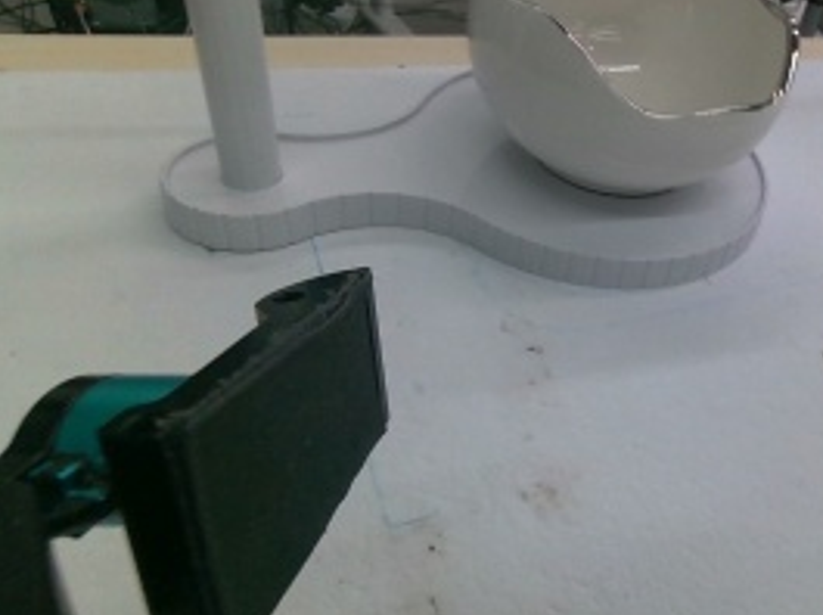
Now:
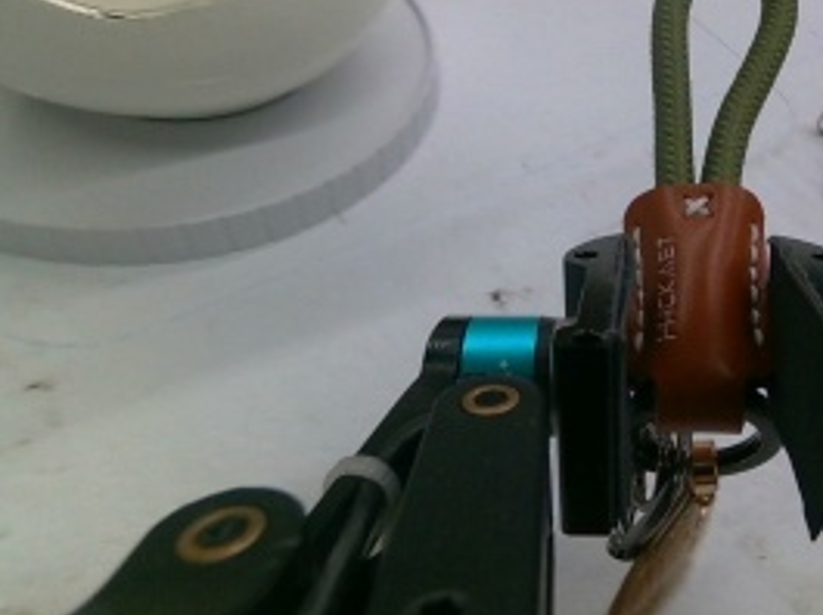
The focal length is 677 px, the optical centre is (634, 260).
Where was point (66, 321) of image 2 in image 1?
[543, 312]
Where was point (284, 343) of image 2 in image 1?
[684, 356]
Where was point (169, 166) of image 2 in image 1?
[607, 222]
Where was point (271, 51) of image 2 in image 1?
[715, 152]
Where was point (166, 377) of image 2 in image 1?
[610, 361]
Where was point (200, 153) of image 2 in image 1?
[624, 218]
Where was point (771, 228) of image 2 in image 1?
out of view
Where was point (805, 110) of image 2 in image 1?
out of view
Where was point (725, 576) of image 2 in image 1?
out of view
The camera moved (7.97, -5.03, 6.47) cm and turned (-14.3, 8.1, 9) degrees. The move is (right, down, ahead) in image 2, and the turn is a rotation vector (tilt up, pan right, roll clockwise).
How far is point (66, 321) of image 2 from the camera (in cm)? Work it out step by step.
Match in image 1: (543, 312)
Lens distortion: small
Without the rotation = (543, 312) rotated by (14.3, -8.1, -9) degrees = (438, 163)
Shift in x = 438 - 66 = 372 px
Pixels from centre = 438 - 634 = -196 px
Depth = (focal length * move right - pixels from centre * move ahead) / shift = (677 * 7.97 - (-196) * 6.47) / 372 = (5395.69 - (-1268.12)) / 372 = 6663.81 / 372 = 17.9 cm
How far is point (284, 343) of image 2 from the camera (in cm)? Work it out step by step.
Match in image 1: (684, 356)
Lens distortion: small
Without the rotation = (684, 356) rotated by (14.3, -8.1, -9) degrees = (589, 185)
Shift in x = 589 - 284 = 305 px
Pixels from centre = 589 - 634 = -45 px
Depth = (focal length * move right - pixels from centre * move ahead) / shift = (677 * 7.97 - (-45) * 6.47) / 305 = (5395.69 - (-291.15)) / 305 = 5686.84 / 305 = 18.6 cm
